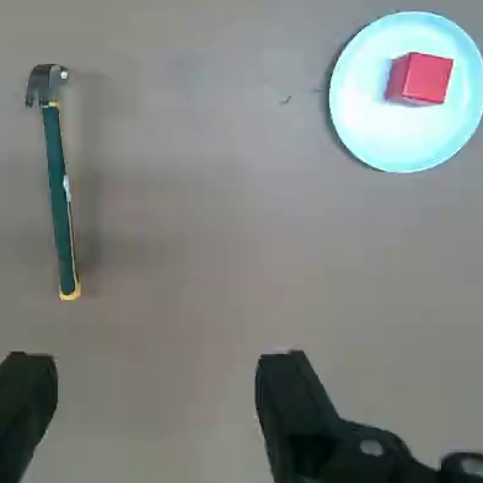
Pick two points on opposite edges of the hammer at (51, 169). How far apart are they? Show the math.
Real size ≈ 22.1 cm
Edges: (45, 64), (56, 255)
Apparent size = √((56 − 45)² + (255 − 64)²) = 191 px
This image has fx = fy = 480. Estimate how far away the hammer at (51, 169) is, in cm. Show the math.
Distance = focal length × real size / apparent size = 480 × 22.1 / 191 = 55.5 cm
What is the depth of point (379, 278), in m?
0.606
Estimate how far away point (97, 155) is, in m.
0.583
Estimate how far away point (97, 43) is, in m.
0.561
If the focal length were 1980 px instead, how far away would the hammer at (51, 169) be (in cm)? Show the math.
Distance = focal length × real size / apparent size = 1980 × 22.1 / 191 = 229.1 cm
